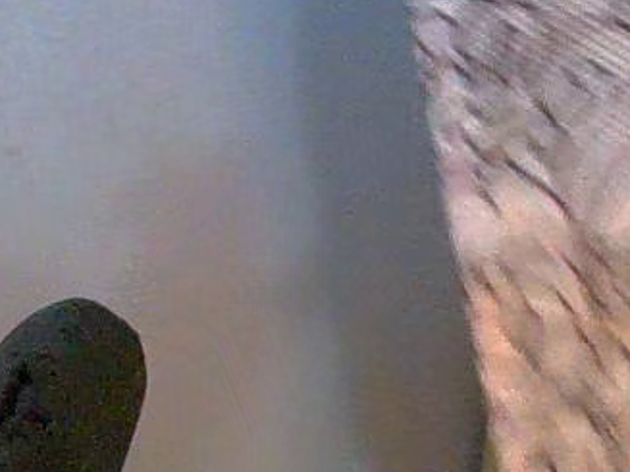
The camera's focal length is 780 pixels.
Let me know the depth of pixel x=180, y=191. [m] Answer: 0.396 m.
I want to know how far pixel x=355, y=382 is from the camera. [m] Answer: Close to 0.514 m.
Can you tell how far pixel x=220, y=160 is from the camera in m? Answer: Looks like 0.386 m.
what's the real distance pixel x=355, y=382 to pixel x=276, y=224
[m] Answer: The distance is about 0.148 m.
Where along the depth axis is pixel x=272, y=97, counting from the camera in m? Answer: Close to 0.365 m.
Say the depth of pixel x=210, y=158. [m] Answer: I'd say 0.385 m.
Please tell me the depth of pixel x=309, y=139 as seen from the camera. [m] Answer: Roughly 0.382 m.
